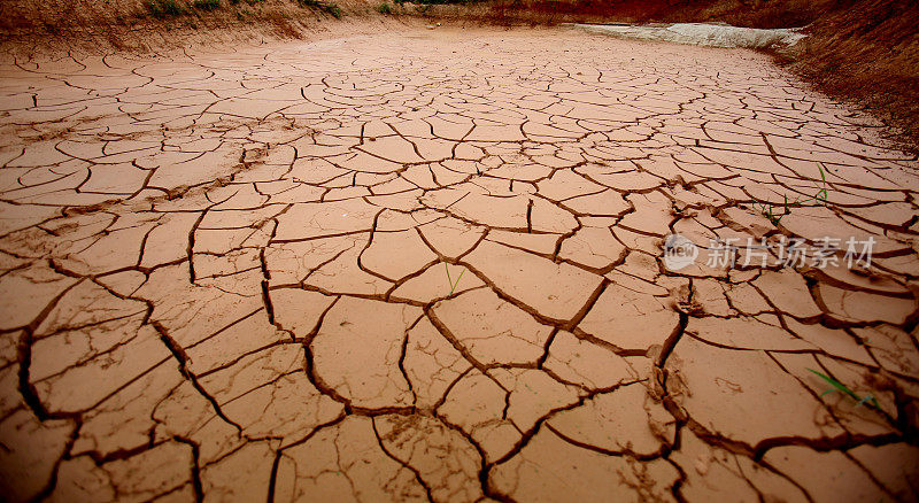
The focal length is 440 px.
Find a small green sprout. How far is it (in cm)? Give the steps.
Position in the image: (846, 391)
Opposite edges: (808, 369), (880, 409)
Apparent size = √((880 − 808)² + (409 − 369)²) = 82 px
Actual size ≈ 10.0 cm
Depth = focal length × actual size / apparent size = 440 × 10.0 / 82 = 53.7 cm
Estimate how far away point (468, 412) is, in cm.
52.6
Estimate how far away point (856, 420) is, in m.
0.509
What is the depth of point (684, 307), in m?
0.658
